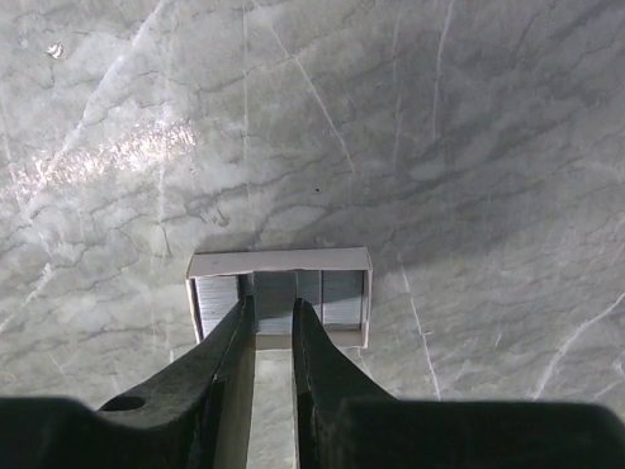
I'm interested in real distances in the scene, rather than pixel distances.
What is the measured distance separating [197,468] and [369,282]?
96mm

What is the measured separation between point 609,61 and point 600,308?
0.086 m

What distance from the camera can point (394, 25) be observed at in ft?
0.399

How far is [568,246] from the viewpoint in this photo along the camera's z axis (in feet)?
0.525

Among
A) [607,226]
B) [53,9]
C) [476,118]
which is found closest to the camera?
[53,9]

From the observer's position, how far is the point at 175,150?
134mm

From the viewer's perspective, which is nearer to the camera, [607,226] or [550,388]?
[607,226]

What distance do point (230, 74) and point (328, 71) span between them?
0.025 meters

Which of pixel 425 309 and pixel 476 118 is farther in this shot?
pixel 425 309

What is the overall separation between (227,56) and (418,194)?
65mm

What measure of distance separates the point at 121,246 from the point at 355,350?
0.088 meters

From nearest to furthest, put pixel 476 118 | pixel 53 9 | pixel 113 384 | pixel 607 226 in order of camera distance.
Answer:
pixel 53 9 < pixel 476 118 < pixel 607 226 < pixel 113 384

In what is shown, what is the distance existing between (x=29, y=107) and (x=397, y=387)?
15.4 centimetres

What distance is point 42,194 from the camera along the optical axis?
0.139m

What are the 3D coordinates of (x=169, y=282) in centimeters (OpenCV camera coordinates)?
(-4.6, 1.5, 15.8)

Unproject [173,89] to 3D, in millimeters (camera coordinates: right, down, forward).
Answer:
(-36, -37, 126)

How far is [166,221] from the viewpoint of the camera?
0.479 feet

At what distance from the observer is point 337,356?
98 millimetres

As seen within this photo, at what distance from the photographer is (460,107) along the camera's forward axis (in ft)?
0.438

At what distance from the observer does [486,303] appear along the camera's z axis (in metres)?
0.171

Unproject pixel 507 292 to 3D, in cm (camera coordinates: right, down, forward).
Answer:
(6.5, 1.9, 16.8)

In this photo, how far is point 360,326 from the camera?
166mm

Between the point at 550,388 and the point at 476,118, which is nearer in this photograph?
the point at 476,118
